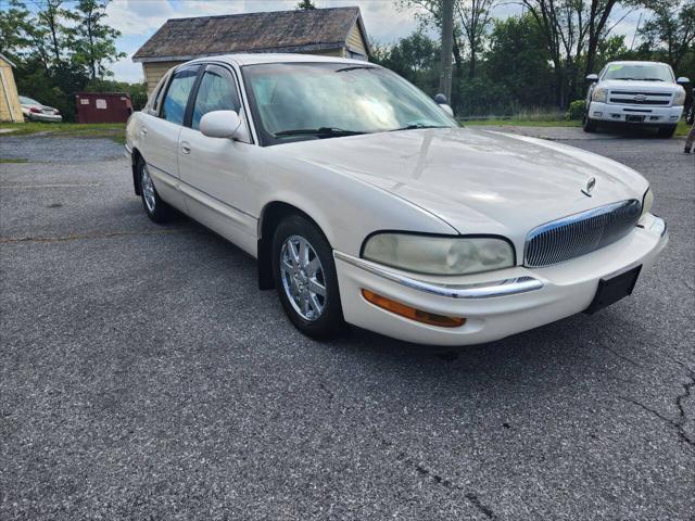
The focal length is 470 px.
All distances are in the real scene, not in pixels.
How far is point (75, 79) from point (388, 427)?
138 feet

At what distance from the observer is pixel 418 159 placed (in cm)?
248

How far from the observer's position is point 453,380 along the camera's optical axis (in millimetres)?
2291

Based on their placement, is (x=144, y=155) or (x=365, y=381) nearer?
(x=365, y=381)

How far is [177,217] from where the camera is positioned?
5.01m

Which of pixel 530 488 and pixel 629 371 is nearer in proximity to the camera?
pixel 530 488

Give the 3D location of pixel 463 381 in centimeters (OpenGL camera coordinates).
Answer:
(56, -58, -228)

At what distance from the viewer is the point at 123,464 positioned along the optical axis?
71.2 inches

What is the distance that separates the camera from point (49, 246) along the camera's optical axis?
14.3 feet

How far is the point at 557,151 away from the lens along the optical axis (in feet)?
9.53

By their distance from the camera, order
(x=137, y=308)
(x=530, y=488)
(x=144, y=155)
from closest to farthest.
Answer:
(x=530, y=488)
(x=137, y=308)
(x=144, y=155)

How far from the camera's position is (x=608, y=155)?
8906 mm

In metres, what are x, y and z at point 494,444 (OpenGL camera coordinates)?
(0.59, -0.74, -1.89)

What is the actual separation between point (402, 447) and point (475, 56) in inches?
1678

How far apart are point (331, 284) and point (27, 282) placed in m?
2.59

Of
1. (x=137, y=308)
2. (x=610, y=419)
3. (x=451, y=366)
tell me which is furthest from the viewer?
(x=137, y=308)

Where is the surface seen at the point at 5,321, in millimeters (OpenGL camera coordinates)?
(-2106, -378, -2924)

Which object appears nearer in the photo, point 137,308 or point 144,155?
point 137,308

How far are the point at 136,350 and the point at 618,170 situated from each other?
2.91 m

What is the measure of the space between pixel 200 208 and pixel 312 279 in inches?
59.3

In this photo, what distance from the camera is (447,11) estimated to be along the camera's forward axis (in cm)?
952

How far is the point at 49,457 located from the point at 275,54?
3.03 m

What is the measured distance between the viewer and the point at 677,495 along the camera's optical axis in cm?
165
